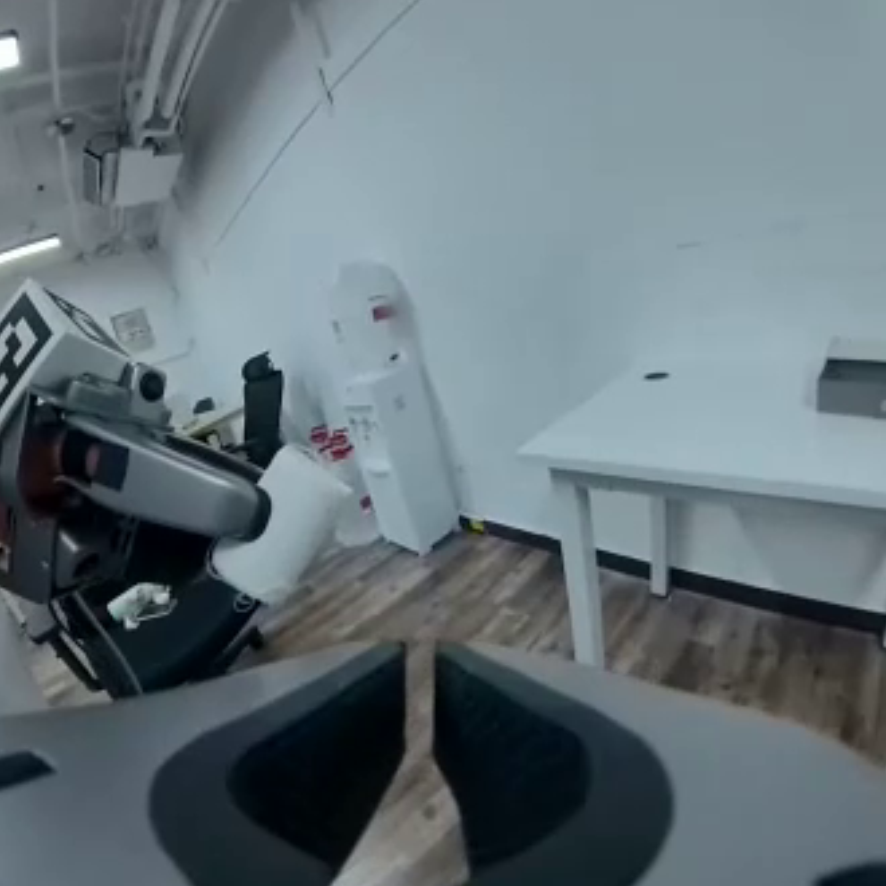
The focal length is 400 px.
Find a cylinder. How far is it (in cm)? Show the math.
Location: (280, 522)
Edge pixels: (242, 590), (322, 469)
Span in pixels = sqrt((322 - 242)^2 + (590 - 469)^2) = 145 px
Actual span: about 6.5 cm
Distance = focal length * actual span / span in pixels = 400 * 6.5 / 145 = 17.9 cm
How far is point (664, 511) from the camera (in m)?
1.109
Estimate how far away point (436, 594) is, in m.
1.580
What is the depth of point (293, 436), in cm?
299.1
